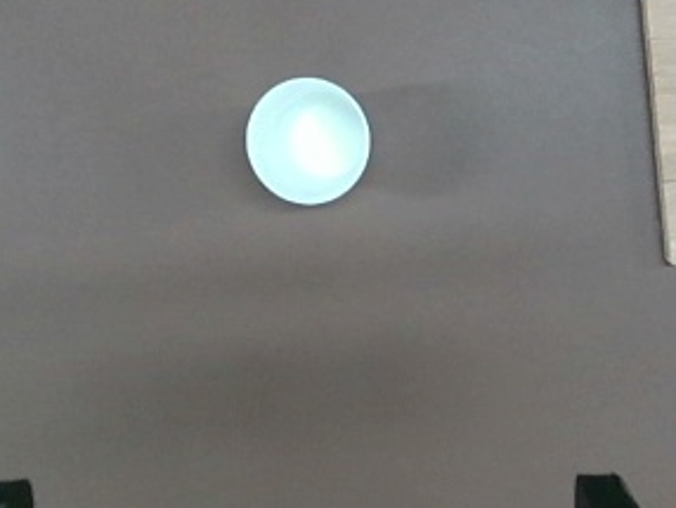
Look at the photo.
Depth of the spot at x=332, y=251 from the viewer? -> The spot at x=332, y=251 sits about 64.2 cm away.
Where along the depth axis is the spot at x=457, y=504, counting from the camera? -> About 65.0 cm from the camera.
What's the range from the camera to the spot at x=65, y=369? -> It's about 68.7 cm away.
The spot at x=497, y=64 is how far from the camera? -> 60.6 cm.
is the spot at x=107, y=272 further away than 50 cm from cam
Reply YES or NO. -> YES
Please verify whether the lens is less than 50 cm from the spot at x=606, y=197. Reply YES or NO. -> NO
